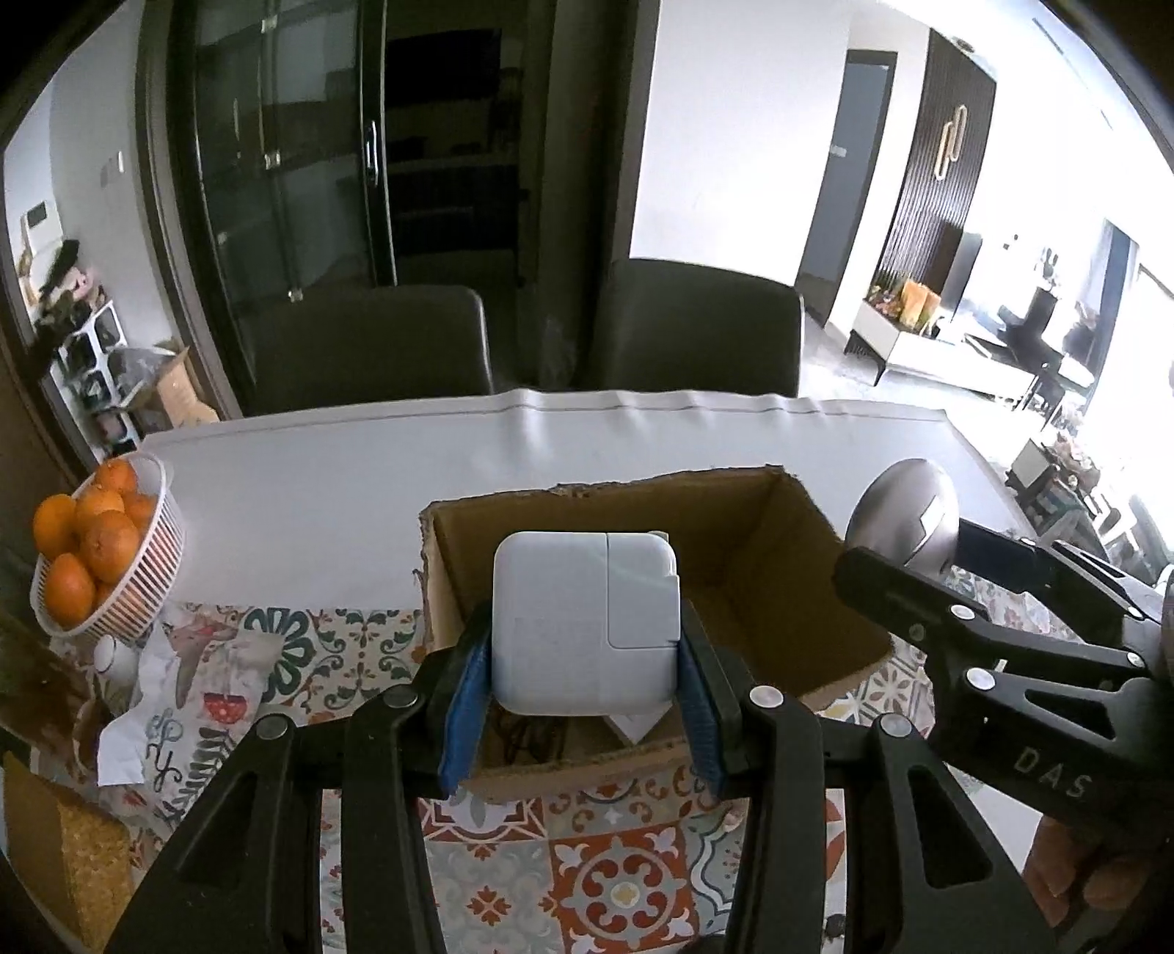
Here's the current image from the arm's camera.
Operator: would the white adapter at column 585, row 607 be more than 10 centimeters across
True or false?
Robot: False.
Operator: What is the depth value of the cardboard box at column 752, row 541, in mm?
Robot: That's 333 millimeters.
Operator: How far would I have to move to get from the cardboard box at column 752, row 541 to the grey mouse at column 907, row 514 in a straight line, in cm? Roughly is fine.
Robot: My estimate is 22 centimeters.
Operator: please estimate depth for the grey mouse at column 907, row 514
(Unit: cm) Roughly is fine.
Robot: It's 12 centimeters away.
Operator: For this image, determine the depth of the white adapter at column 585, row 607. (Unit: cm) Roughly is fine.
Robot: I'd estimate 10 centimeters.
